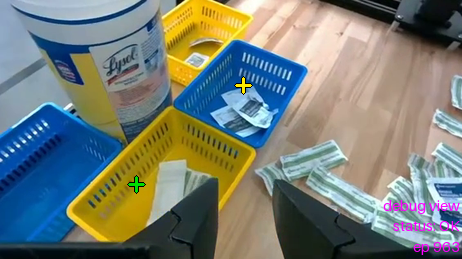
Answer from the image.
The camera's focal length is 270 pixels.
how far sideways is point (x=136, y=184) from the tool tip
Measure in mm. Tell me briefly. Maybe 109 mm left.
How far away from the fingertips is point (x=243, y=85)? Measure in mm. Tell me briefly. Approximately 312 mm.
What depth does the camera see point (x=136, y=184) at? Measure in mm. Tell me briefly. Around 299 mm.
